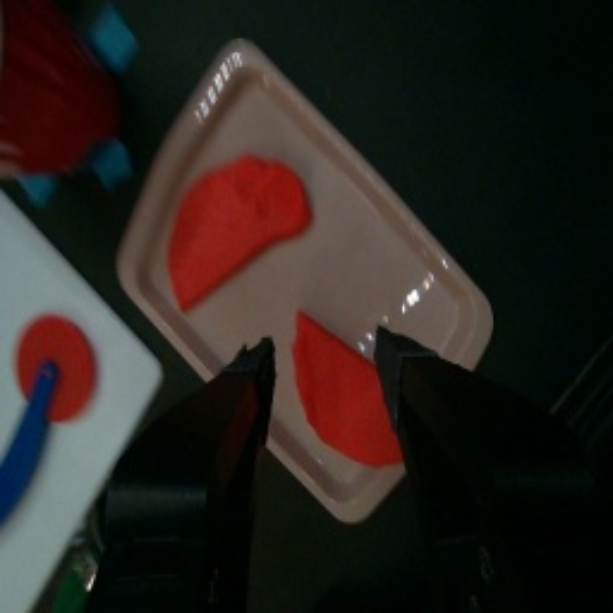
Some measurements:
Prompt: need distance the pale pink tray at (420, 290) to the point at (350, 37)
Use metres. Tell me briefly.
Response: approx 0.154 m

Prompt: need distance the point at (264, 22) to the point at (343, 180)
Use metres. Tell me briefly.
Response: approx 0.115 m

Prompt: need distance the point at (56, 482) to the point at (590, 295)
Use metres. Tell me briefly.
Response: approx 0.424 m

